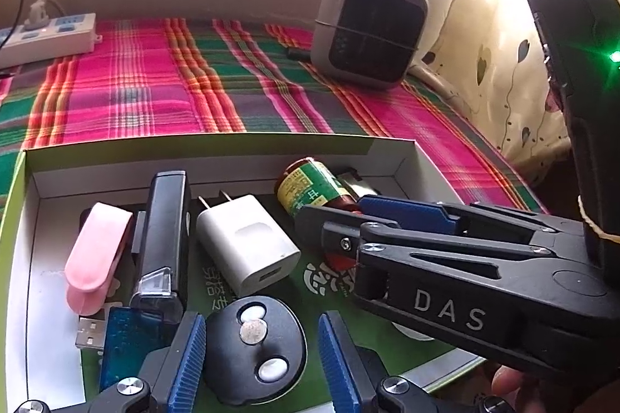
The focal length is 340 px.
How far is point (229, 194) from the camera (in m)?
0.192
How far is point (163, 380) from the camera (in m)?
0.081
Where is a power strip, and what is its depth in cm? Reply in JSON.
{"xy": [67, 35], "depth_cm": 26.2}
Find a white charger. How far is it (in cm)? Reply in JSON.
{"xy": [252, 251], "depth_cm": 14.6}
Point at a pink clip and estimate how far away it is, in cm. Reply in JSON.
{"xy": [92, 264], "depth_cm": 12.2}
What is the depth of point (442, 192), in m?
0.199
